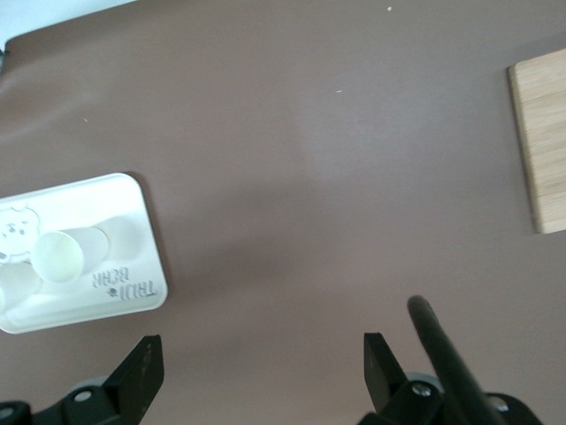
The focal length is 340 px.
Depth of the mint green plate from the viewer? Can't see any mint green plate
Depth of the cup located at 60,254 from the viewer? 50.1 centimeters
How far into the scene is the surface at 346,328, counting from the camera? 53.7 centimeters
What is the distance between the camera and the tray? 52.8 centimeters
